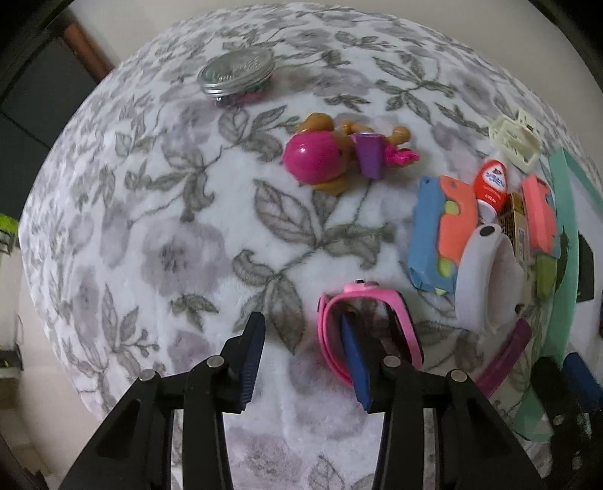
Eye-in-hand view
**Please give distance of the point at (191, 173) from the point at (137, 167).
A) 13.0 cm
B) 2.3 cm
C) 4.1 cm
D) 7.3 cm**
D

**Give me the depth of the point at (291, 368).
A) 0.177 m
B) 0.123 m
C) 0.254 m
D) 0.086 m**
B

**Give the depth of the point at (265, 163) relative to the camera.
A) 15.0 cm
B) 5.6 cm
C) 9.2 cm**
A

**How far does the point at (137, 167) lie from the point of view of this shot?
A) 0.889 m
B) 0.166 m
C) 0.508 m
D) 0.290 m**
B

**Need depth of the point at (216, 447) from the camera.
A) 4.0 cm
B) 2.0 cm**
A

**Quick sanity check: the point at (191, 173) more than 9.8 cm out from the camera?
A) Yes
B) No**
A

